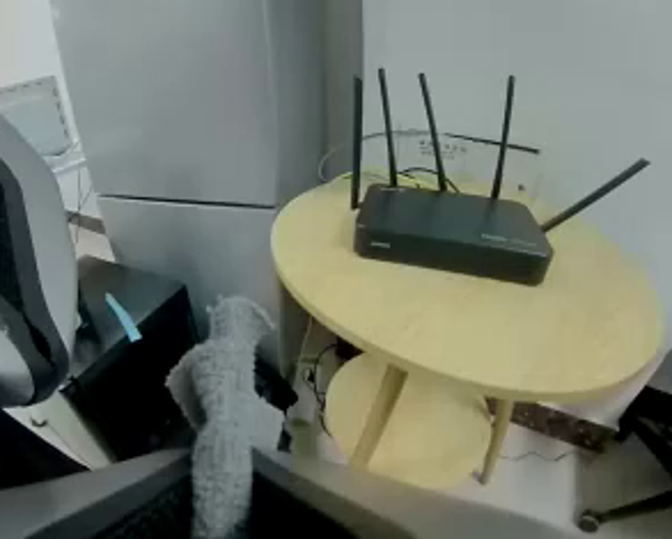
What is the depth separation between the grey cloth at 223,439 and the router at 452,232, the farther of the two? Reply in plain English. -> The gap is 0.358 m.
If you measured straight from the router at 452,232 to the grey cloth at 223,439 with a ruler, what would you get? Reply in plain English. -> 0.408 m
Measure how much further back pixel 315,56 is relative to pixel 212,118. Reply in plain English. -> It's 0.217 m farther away.
